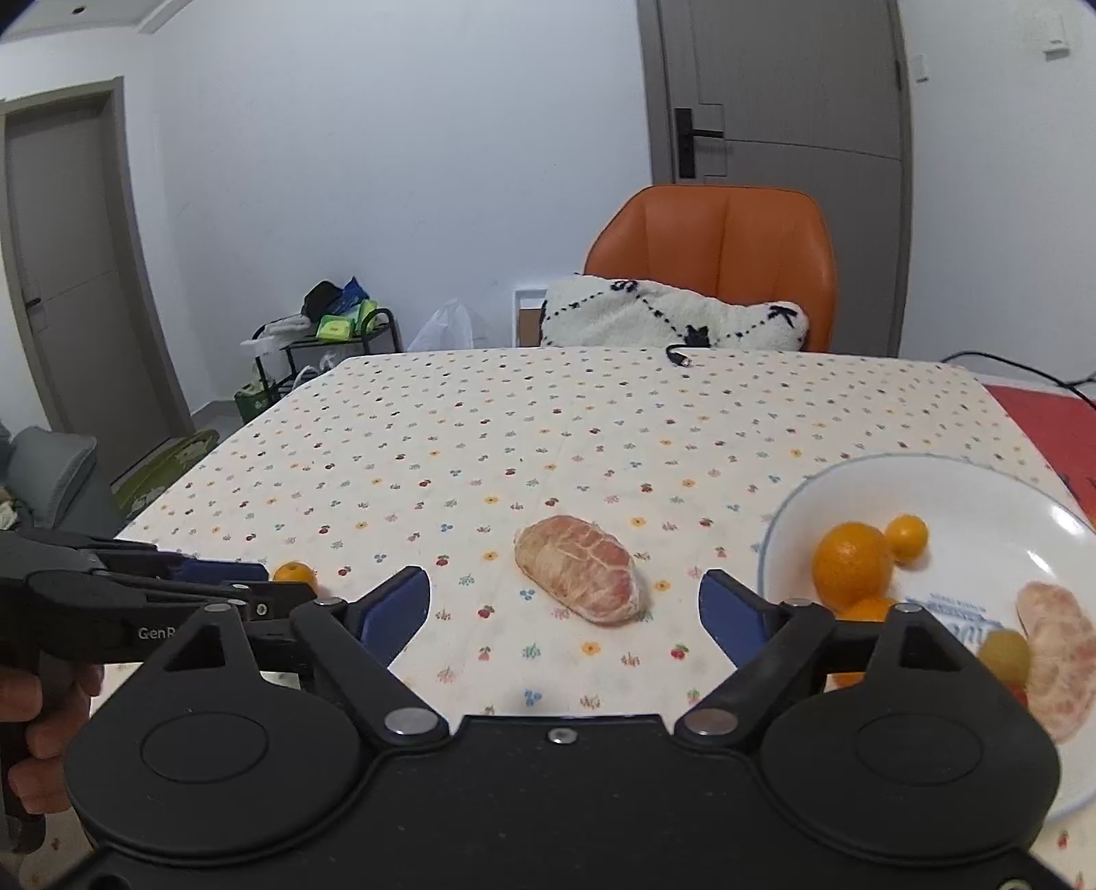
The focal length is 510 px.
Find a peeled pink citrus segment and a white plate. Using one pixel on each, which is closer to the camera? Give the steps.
Peeled pink citrus segment: pixel (581, 579), depth ≈ 22.4 cm
White plate: pixel (775, 548), depth ≈ 19.2 cm
Depths: 19.2 < 22.4
Closer: white plate
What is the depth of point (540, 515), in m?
0.290
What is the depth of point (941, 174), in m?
1.013
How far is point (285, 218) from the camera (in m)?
1.760
